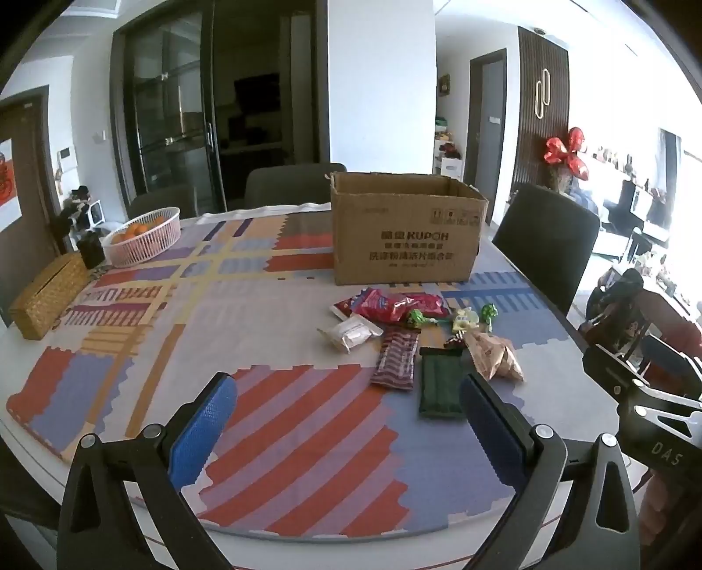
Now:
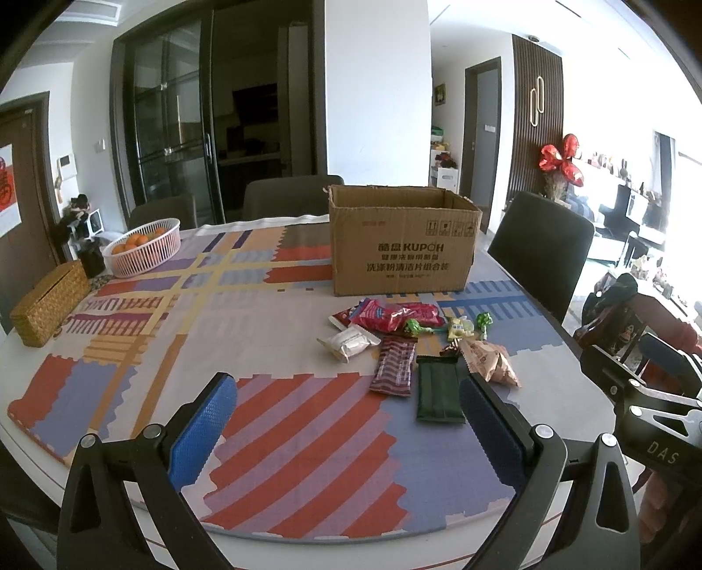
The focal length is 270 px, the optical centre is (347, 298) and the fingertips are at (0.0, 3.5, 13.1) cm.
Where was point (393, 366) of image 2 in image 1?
[395, 358]
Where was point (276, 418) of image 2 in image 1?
[275, 410]
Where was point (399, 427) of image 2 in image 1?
[401, 422]
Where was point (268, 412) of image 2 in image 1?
[266, 404]
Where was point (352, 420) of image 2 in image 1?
[353, 413]
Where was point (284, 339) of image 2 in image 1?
[283, 329]
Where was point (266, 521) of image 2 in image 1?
[264, 519]
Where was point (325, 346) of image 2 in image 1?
[326, 336]
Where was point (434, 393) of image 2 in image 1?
[437, 387]
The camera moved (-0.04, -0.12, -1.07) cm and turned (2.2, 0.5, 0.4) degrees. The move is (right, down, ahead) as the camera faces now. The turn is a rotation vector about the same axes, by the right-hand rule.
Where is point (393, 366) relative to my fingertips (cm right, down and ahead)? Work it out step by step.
Match in image 1: (395, 358)
Lens distortion: small
Without the rotation = (395, 358) rotated by (-2.2, -0.5, -0.4) degrees = (393, 369)
Shift in y = 369 - 366 = 3 px, too small to triangulate
Depth by eye: about 30.4 cm
Right of the camera: about 5.3 cm
Down from the camera: about 7.9 cm
Offset = (right, down, depth) - fingertips = (5.3, 7.9, 30.4) - (0.0, 3.5, 13.1) = (5.3, 4.4, 17.3) cm
Between the fingers? no
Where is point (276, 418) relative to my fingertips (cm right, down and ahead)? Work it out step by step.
Match in image 1: (275, 410)
Lens distortion: small
Without the rotation = (275, 410) rotated by (-2.2, -0.5, -0.4) degrees = (272, 423)
Shift in y = 423 - 418 = 5 px, too small to triangulate
Depth by eye: about 25.6 cm
Right of the camera: about -7.4 cm
Down from the camera: about 12.5 cm
Offset = (right, down, depth) - fingertips = (-7.4, 12.5, 25.6) - (0.0, 3.5, 13.1) = (-7.4, 9.0, 12.5) cm
Between the fingers? no
